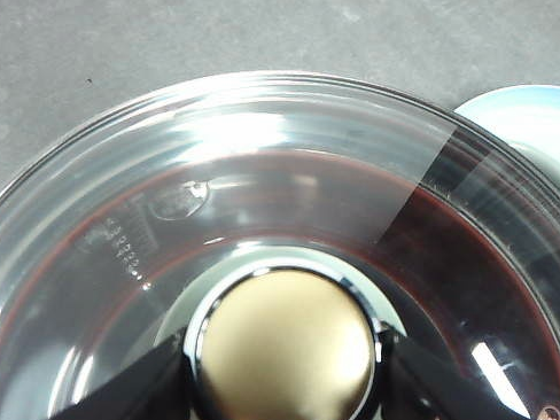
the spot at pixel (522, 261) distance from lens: 8 in.
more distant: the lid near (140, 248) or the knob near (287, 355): The lid.
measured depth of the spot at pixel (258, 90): 8 in.
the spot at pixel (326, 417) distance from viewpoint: 4 in.
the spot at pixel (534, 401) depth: 7 in.
